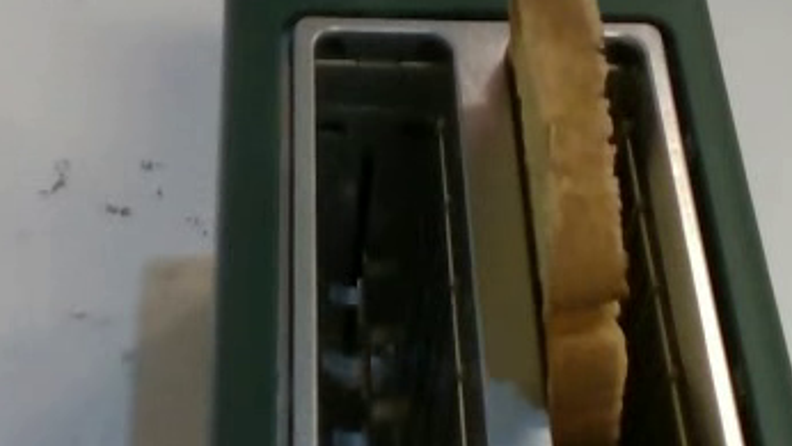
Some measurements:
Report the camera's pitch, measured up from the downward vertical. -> 38°
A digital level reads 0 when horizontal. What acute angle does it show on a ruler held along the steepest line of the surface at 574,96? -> 12°
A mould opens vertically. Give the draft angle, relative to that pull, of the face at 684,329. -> 14°
